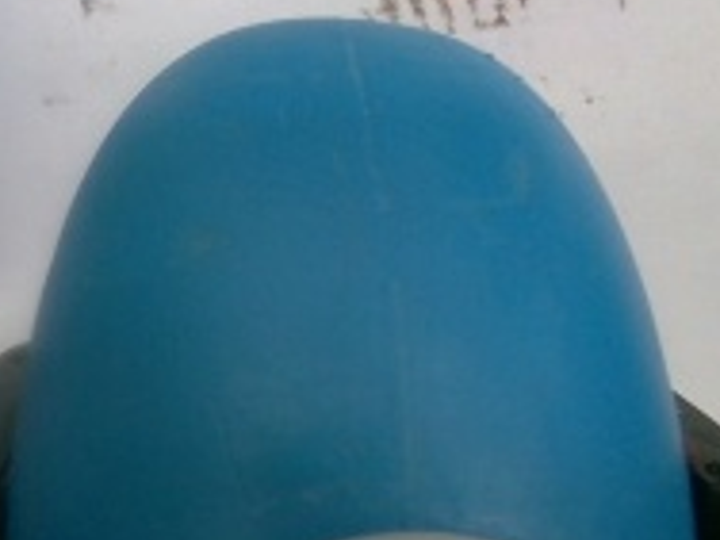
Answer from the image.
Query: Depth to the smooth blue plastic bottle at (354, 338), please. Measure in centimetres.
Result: approx. 7.0 centimeters
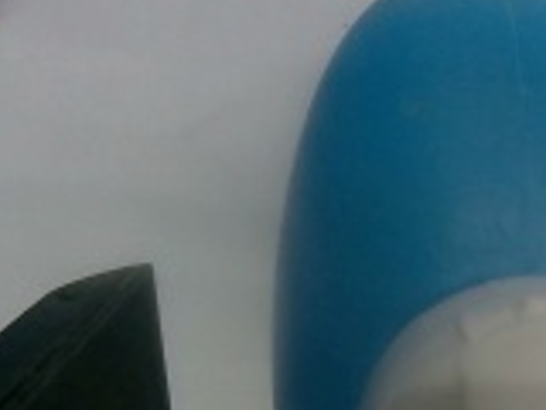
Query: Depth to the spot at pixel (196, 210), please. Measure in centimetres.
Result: approx. 24.8 centimeters
